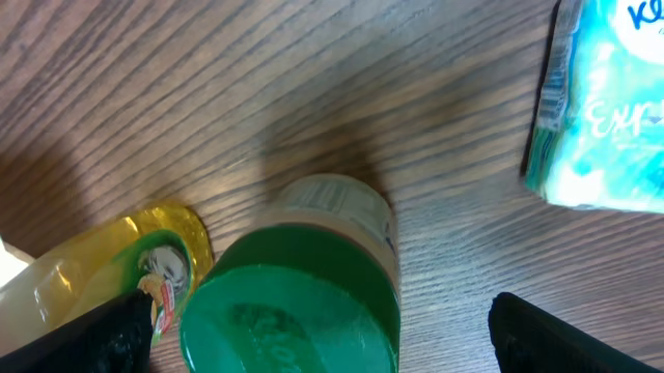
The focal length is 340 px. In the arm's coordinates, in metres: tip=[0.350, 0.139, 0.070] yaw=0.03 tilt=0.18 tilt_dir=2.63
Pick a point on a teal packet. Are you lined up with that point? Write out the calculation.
Teal packet: at (596, 162)
Going straight down, the gripper lands at: (328, 308)
Gap right in the image ≈ 0.086 m
Gap up in the image ≈ 0.033 m
Image right, in the arm's axes = (cos(yaw), sin(yaw)) = (cos(0.03), sin(0.03)) = (1.000, 0.030)
Image up, in the arm's axes = (-sin(yaw), cos(yaw)) = (-0.030, 1.000)
Move = gap right × image right + gap up × image up = 0.086 × (1.000, 0.030) + 0.033 × (-0.030, 1.000) = (0.085, 0.036) m
New position = tip + move = (0.350, 0.139) + (0.085, 0.036) = (0.435, 0.175) m
Distance to move = √(0.085² + 0.036²) = 0.092 m
Lined up (within 0.02 m)? 0.092 ≥ 0.02, so no
